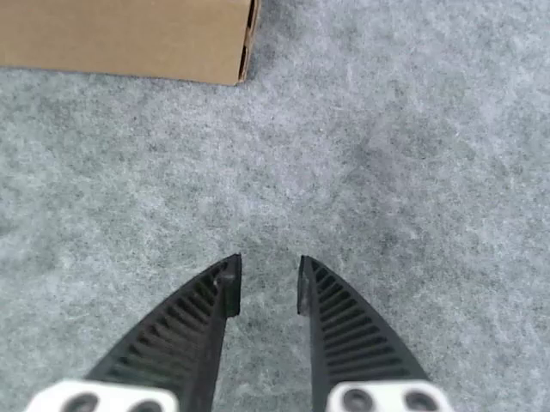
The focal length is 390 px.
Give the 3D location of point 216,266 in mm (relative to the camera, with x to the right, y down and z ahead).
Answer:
(-21, 19, 122)

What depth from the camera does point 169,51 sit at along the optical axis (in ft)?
0.471

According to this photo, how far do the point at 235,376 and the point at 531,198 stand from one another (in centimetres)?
15.0

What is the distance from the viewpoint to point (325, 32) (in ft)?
0.583

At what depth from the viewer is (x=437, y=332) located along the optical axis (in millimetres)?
156

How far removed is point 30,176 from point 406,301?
15.3 centimetres

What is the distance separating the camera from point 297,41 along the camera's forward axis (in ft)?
0.572

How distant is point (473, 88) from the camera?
0.184m

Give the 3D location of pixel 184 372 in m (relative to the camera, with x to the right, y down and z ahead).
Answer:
(-0.021, 0.035, 0.083)

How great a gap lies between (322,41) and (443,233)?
0.100m

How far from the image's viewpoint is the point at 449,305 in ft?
0.522

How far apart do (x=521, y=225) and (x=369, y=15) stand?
118 millimetres

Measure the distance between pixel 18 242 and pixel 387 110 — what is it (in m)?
0.156

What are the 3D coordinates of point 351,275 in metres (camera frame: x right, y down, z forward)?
(0.028, 0.027, 0.155)

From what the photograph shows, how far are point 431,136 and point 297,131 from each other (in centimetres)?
6.1

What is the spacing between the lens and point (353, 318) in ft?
0.318

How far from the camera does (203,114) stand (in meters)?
0.160

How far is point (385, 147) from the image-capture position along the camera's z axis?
169 mm
